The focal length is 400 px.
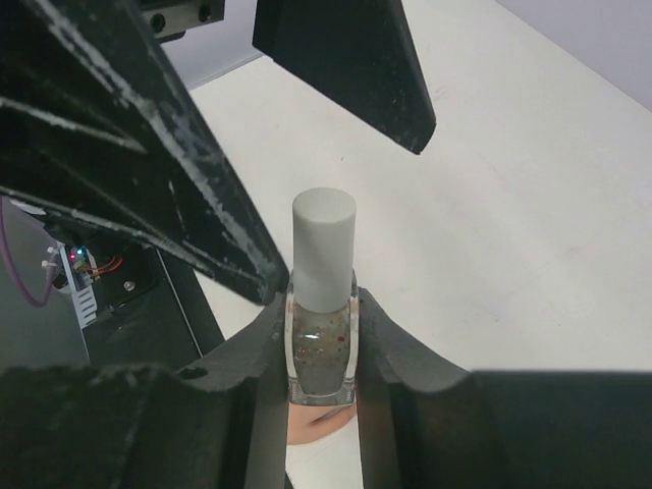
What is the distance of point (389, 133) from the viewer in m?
0.14

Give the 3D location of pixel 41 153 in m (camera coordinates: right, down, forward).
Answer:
(-0.061, -0.021, 0.084)

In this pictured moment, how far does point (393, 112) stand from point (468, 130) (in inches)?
20.95

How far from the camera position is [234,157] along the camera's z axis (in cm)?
63.4

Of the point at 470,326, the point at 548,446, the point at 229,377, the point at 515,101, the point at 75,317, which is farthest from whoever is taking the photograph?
the point at 515,101

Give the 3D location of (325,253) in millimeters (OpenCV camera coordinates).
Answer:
(0, 1, 96)

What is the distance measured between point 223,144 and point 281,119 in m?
0.10

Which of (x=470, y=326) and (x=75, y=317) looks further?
(x=75, y=317)

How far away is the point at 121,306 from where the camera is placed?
0.53 m

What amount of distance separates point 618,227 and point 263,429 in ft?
1.94

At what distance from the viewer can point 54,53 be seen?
69 millimetres

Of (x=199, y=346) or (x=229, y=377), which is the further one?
(x=199, y=346)

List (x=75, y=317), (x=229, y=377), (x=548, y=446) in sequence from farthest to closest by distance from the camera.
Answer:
1. (x=75, y=317)
2. (x=229, y=377)
3. (x=548, y=446)

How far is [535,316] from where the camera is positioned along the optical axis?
1.566 ft

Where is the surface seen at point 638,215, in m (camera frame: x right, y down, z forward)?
(0.412, -0.045, 0.521)

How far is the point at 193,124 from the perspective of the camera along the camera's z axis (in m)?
0.07

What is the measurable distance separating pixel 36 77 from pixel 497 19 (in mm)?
834

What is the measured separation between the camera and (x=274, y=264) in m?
0.08

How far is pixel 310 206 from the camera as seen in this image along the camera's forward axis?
0.313ft

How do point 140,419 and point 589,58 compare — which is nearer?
point 140,419

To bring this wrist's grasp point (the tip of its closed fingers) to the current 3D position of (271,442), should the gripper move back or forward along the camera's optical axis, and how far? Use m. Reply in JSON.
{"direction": "back", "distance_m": 0.059}

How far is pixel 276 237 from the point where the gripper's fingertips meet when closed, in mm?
418

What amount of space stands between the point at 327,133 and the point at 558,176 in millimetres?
346

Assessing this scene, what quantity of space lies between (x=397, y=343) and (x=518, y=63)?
0.73m

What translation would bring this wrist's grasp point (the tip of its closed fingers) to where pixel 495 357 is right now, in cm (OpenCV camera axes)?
(19.8, 10.8, 31.2)

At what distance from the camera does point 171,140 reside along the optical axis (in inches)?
2.72

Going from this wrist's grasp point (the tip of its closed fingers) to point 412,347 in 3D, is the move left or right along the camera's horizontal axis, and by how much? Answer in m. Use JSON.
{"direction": "right", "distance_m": 0.021}
